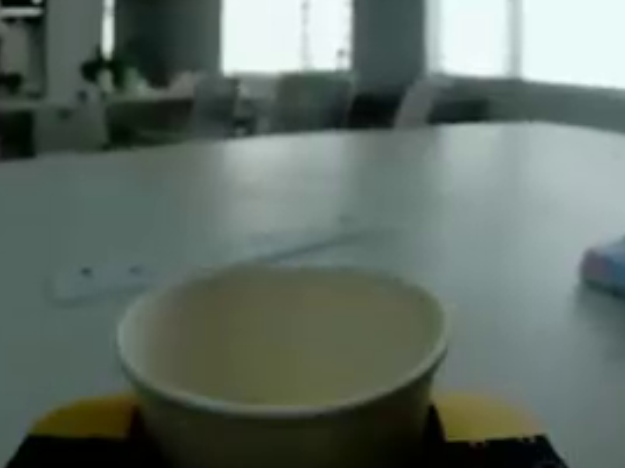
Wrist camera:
point (556,352) z distance from camera	23.7 centimeters
viewer distance to point (162,8)	520.5 centimeters
measured depth of point (343,431)	7.8 centimeters
